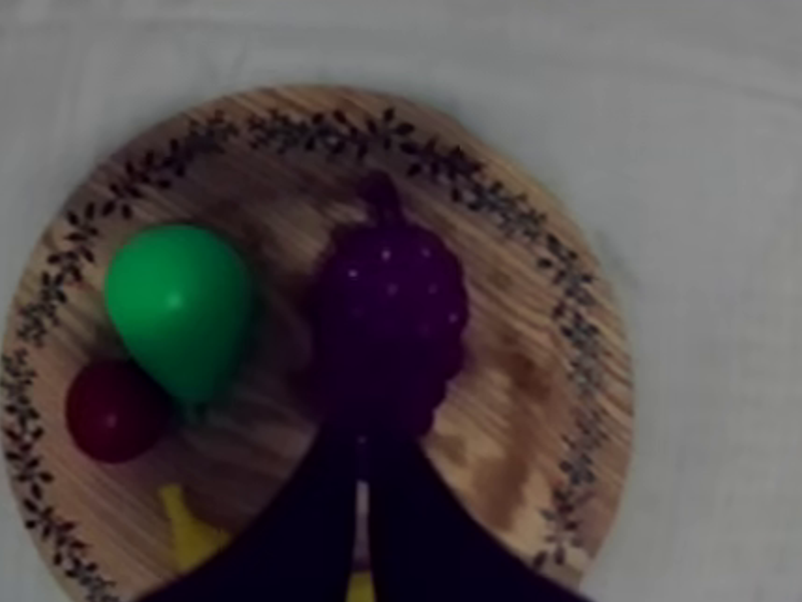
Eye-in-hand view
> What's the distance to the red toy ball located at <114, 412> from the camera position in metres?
0.289m
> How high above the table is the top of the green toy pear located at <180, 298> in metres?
0.055m
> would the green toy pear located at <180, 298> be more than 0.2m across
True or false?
False
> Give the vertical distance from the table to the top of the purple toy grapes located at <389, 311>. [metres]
0.051m
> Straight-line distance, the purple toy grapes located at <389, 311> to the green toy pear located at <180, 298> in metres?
0.083m
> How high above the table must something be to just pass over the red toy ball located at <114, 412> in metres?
0.042m
